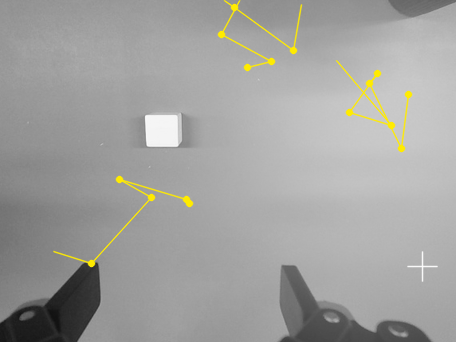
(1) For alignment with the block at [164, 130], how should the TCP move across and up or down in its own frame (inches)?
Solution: left by 2.4; up by 2.7
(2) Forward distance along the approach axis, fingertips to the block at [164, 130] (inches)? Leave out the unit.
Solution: 12.5
